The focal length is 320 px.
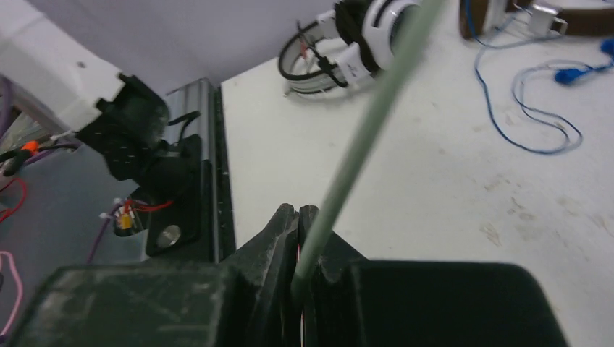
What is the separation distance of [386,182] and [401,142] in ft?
0.19

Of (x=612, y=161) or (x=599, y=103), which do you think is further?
(x=599, y=103)

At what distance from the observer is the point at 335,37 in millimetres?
510

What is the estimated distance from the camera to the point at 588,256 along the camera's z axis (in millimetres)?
226

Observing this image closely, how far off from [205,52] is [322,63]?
304 millimetres

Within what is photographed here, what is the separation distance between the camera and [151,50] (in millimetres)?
576

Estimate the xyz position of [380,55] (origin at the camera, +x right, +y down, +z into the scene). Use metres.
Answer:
(0.096, -0.150, 0.398)

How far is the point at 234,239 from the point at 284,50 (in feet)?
1.02

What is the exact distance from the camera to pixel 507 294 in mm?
32

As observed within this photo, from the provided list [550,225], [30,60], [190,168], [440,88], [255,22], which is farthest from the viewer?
[255,22]

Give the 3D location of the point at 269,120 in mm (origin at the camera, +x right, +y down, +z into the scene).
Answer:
(-52, -78, 470)

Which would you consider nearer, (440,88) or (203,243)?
(203,243)

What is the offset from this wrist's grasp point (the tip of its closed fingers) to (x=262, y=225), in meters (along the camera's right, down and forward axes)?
(-0.043, 0.039, 0.197)

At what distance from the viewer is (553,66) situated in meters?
0.35

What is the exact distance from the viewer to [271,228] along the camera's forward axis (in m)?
0.11

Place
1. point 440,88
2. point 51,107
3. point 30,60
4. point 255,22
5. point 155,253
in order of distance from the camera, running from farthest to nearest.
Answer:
point 255,22 → point 440,88 → point 155,253 → point 51,107 → point 30,60

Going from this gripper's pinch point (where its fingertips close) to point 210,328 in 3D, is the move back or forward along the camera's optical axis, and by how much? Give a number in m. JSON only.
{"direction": "back", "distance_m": 0.117}

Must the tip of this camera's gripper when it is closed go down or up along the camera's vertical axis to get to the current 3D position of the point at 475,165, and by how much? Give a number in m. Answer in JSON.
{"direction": "up", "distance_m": 0.025}

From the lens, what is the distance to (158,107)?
0.35 metres

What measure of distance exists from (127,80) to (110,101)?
1.39 inches

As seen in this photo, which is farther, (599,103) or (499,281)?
(599,103)

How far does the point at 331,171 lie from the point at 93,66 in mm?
269

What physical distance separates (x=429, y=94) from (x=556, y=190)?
0.591ft

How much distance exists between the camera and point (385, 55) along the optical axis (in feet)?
1.30

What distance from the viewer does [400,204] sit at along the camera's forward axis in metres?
0.31

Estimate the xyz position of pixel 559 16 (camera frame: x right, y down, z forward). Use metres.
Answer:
(0.290, -0.179, 0.354)

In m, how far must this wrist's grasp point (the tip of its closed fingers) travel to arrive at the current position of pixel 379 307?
0.12
